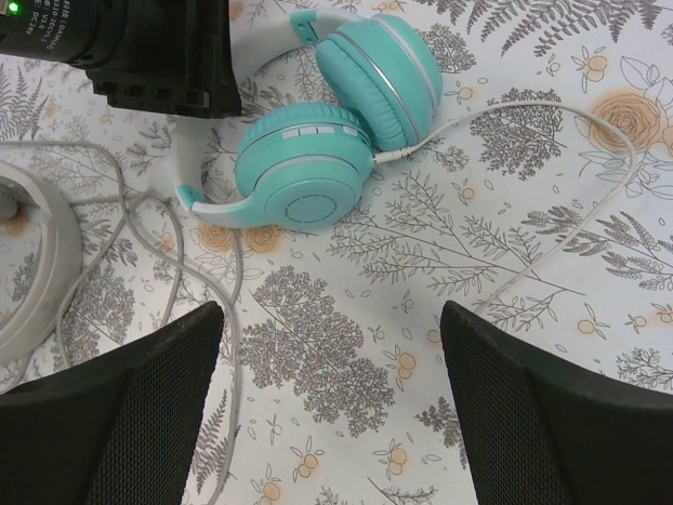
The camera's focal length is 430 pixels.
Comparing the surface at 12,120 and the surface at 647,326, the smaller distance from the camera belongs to the surface at 647,326.
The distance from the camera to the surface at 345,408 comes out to 28.6 cm.
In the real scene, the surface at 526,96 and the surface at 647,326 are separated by 15.9 cm, point to point.
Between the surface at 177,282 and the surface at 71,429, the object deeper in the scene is the surface at 177,282.
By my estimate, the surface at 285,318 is 31.0 cm from the camera.
